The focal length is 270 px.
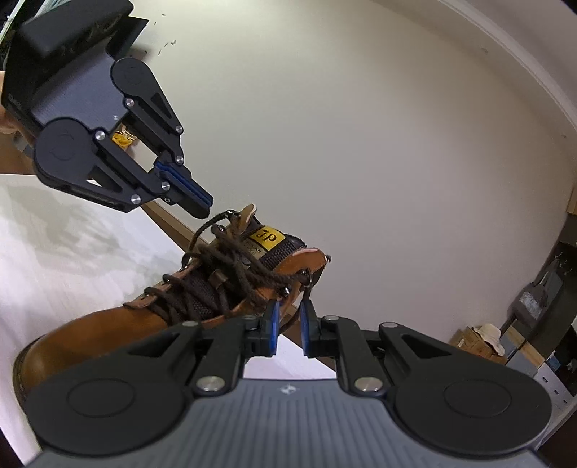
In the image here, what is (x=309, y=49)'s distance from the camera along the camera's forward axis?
61.70 inches

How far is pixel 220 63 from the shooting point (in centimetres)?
168.4

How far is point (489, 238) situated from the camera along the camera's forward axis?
68.60 inches

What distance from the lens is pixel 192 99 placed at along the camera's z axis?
70.77 inches

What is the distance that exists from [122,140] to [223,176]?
0.960 meters

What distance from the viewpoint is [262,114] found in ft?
5.805

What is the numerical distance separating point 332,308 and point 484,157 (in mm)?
1710

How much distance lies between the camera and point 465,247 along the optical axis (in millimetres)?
1797

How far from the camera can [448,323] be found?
6.439 feet

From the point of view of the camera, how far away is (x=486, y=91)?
4.628ft

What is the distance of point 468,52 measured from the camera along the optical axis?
51.80 inches

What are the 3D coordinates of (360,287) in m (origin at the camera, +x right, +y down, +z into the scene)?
(0.527, 0.299, 1.998)

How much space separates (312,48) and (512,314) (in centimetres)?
280.0

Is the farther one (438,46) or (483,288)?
(483,288)

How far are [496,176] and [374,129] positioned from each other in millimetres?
1066

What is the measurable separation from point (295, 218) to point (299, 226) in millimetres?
61

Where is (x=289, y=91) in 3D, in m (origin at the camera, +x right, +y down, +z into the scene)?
(-0.021, -1.118, 1.693)

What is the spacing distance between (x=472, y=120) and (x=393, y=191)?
889mm

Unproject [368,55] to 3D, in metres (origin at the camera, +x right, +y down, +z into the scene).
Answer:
(0.554, -1.391, 1.517)
